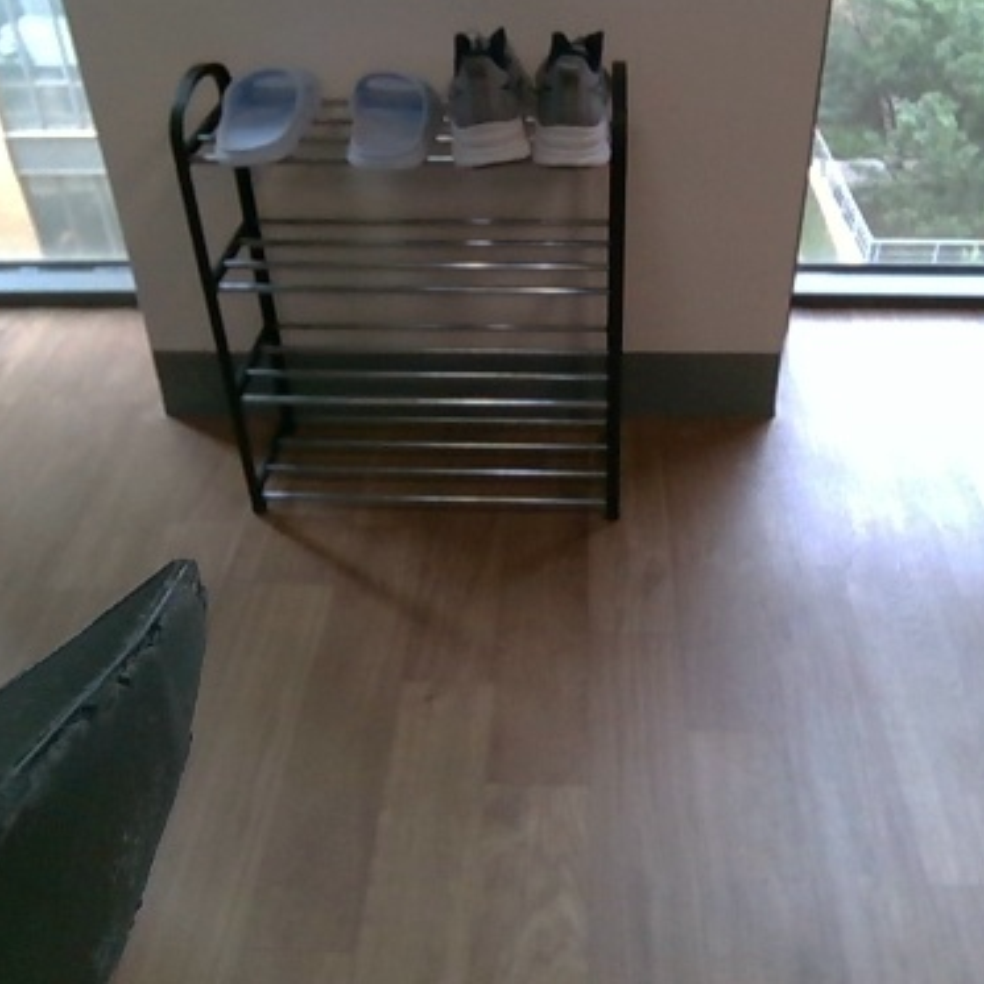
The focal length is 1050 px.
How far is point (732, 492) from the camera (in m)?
1.345
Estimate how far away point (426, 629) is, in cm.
114.9
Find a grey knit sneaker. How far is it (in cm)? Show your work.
Position in the image: (489, 101)
Opposite edges: (489, 38), (489, 162)
Span in pixels = 162 − 38 = 124 px
Physical span ≈ 14.1 cm
Depth = focal length × physical span ÷ span in pixels = 1050 × 14.1 ÷ 124 = 119.4 cm
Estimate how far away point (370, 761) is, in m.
1.007
